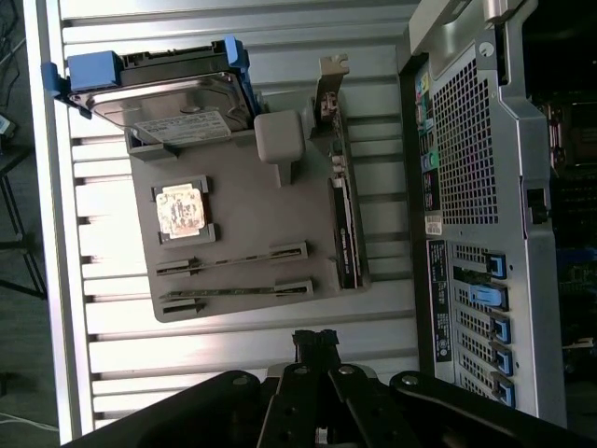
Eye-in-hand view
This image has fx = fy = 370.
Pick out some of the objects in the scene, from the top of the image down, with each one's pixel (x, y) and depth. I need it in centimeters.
- hard disk drive: [173, 98], 22.8 cm
- gray plastic block: [279, 135], 22.5 cm
- silver computer case: [492, 143], 22.8 cm
- gray plastic block: [147, 153], 33.3 cm
- CPU processor chip: [180, 210], 34.8 cm

